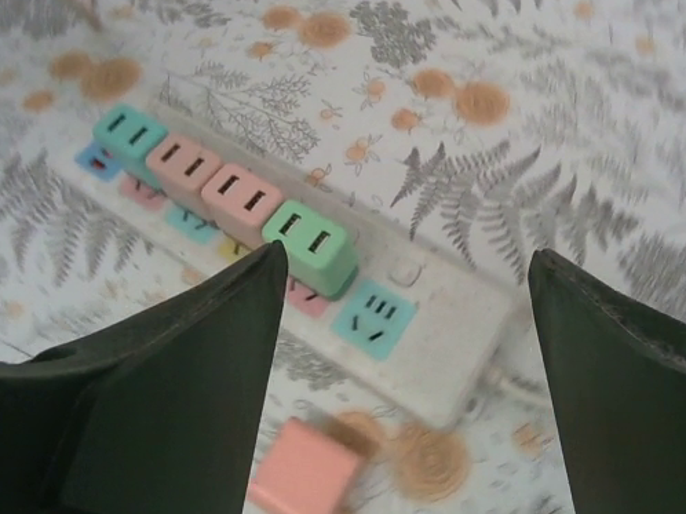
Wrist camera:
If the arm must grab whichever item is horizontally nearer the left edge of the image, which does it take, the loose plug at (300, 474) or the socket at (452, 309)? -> The loose plug
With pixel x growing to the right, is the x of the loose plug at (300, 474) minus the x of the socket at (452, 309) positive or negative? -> Negative
